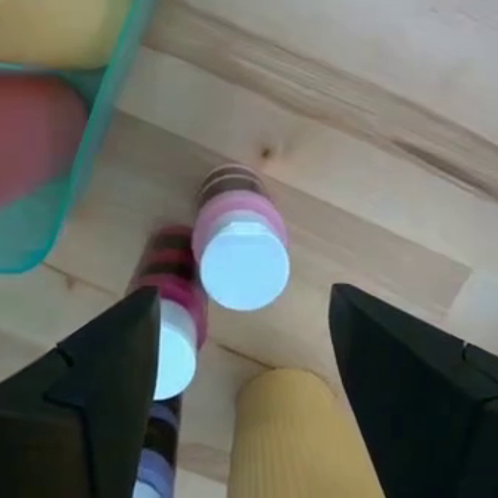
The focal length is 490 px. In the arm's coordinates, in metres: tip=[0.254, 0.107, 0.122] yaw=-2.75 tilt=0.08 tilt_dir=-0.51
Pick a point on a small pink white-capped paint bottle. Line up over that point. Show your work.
Small pink white-capped paint bottle: pixel (240, 235)
Where the gripper would land: (252, 256)
Offset right in the image: about -0.004 m
Offset up in the image: about 0.006 m
Image right, in the arm's axes = (cos(yaw), sin(yaw)) = (cos(-2.75), sin(-2.75)) = (-0.924, -0.382)
Image up, in the arm's axes = (-sin(yaw), cos(yaw)) = (0.382, -0.924)
Move = offset right * image right + offset up * image up = -0.004 * (-0.924, -0.382) + 0.006 * (0.382, -0.924) = (0.006, -0.004) m
Goal = tip + move = (0.254, 0.107) + (0.006, -0.004) = (0.260, 0.103) m
Distance to move = sqrt(0.006^2 + (-0.004)^2) = 0.007 m
Lined up already (within 0.02 m)? 0.007 < 0.02, so yes
